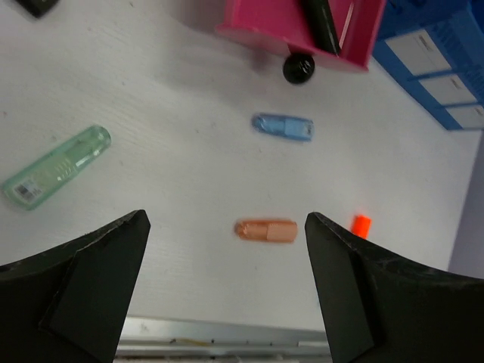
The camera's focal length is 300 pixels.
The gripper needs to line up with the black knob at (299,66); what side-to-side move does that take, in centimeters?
6.2 centimeters right
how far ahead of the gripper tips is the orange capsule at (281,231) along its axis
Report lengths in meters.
0.100 meters
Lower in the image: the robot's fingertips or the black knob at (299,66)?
the robot's fingertips
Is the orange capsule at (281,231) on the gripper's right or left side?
right
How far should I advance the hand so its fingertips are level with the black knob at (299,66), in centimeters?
17.4 centimeters
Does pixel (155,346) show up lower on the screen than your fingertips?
yes
